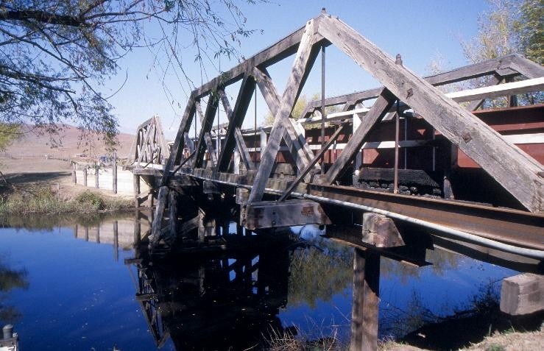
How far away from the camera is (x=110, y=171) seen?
104 feet

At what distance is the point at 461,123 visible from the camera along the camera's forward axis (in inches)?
103

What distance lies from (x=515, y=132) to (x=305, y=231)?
558 inches

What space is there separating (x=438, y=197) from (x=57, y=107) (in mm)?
6437

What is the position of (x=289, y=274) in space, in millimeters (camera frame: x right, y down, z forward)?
(508, 2859, 11016)

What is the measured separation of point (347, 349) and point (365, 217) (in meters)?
2.96

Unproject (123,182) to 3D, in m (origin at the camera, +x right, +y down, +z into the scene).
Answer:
(-10.48, 0.52, 27.00)

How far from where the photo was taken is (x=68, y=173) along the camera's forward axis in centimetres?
3092

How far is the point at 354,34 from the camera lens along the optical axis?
3.70 metres

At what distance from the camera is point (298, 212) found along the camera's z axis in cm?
416

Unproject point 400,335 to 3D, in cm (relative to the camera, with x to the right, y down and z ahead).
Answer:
(227, 284, 679)

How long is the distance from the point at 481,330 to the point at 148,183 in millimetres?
17674

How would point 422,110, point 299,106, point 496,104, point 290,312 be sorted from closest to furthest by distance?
point 422,110 < point 290,312 < point 496,104 < point 299,106

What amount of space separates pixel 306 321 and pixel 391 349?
3.01 metres

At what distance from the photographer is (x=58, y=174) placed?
97.2 feet

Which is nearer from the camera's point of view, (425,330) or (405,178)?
(405,178)

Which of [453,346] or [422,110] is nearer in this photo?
[422,110]

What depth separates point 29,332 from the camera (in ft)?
26.0

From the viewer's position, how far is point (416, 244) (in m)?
3.78

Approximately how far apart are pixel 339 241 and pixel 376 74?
2036 mm

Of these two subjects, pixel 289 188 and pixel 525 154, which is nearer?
pixel 525 154

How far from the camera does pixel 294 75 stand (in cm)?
430

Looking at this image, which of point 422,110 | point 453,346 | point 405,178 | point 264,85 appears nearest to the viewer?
point 422,110
